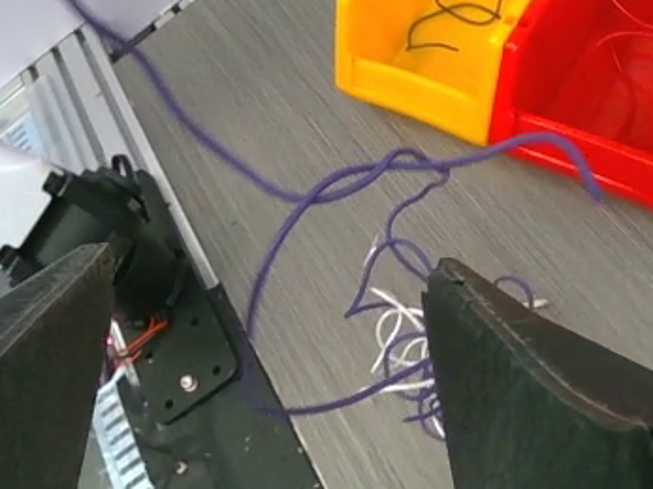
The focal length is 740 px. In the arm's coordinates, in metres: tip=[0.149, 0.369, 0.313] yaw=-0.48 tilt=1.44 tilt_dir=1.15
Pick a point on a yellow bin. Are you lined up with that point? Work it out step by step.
Yellow bin: at (430, 12)
Spot straight below the gripper: (529, 487)
Offset right in the image ≈ -0.013 m
Offset up in the image ≈ 0.322 m
Image right, in the arm's axes = (cos(yaw), sin(yaw)) = (cos(-0.48), sin(-0.48)) = (0.887, -0.462)
Image up, in the arm's axes = (-sin(yaw), cos(yaw)) = (0.462, 0.887)
Move = offset right * image right + offset up * image up = -0.013 * (0.887, -0.462) + 0.322 * (0.462, 0.887) = (0.137, 0.292) m
Target = tip + move = (0.149, 0.369) + (0.137, 0.292) = (0.286, 0.661) m
Length of the move = sqrt(0.137^2 + 0.292^2) = 0.323 m
Lined up (within 0.02 m)? 0.323 >= 0.02, so no
